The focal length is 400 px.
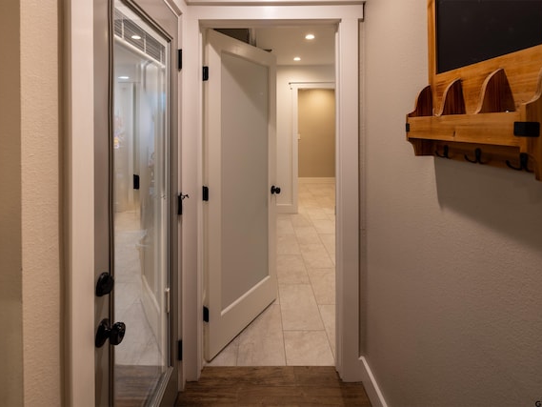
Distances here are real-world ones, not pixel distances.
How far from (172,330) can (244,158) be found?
4.30 feet

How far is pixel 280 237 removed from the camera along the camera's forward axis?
609 cm

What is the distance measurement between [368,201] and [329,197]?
24.6ft

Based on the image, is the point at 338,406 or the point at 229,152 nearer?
the point at 338,406

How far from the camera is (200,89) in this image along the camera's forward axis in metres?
2.37

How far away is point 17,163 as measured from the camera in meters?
0.81

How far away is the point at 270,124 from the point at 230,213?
3.06 ft

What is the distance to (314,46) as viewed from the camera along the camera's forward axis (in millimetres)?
6069

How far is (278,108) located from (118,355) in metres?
6.61

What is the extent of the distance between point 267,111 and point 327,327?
178cm

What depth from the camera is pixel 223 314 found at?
2742mm

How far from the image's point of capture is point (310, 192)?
10.7m

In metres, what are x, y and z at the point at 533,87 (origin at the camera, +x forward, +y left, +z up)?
(0.81, -0.52, 0.23)

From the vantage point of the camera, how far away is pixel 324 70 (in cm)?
762

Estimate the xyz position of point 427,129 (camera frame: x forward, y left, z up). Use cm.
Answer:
(123, -47, 22)

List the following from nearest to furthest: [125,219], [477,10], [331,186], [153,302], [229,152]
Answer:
[477,10], [125,219], [153,302], [229,152], [331,186]

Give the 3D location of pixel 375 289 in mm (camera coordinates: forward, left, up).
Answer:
(2215, -570, -467)

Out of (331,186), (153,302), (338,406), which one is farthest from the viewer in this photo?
(331,186)

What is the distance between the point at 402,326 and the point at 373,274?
0.49 m

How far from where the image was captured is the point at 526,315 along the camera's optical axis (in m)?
0.93

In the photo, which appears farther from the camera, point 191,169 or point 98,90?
point 191,169

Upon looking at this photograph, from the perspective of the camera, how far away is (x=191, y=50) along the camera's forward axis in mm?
2280
